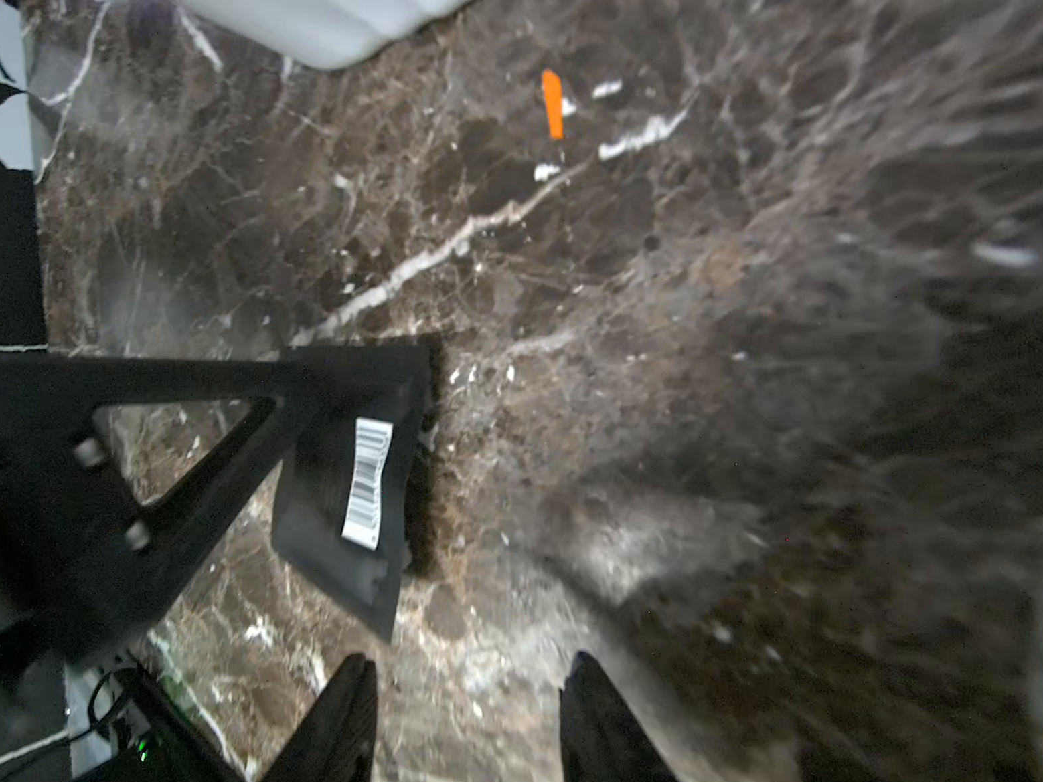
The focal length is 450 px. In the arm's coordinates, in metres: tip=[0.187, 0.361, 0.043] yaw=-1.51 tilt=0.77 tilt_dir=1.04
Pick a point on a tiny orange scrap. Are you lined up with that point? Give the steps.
Tiny orange scrap: at (551, 104)
Spot straight below the gripper: (536, 610)
Error right in the picture ≈ 0.003 m
Error up in the picture ≈ 0.117 m
Picture right, in the arm's axes = (cos(yaw), sin(yaw)) = (cos(-1.51), sin(-1.51)) = (0.061, -0.998)
Picture up, in the arm's axes = (-sin(yaw), cos(yaw)) = (0.998, 0.061)
Move = error right × picture right + error up × picture up = 0.003 × (0.061, -0.998) + 0.117 × (0.998, 0.061) = (0.117, 0.004) m
Goal = tip + move = (0.187, 0.361) + (0.117, 0.004) = (0.304, 0.365) m
Distance to move = √(0.117² + 0.004²) = 0.117 m
Lined up (within 0.02 m)? 0.117 ≥ 0.02, so no
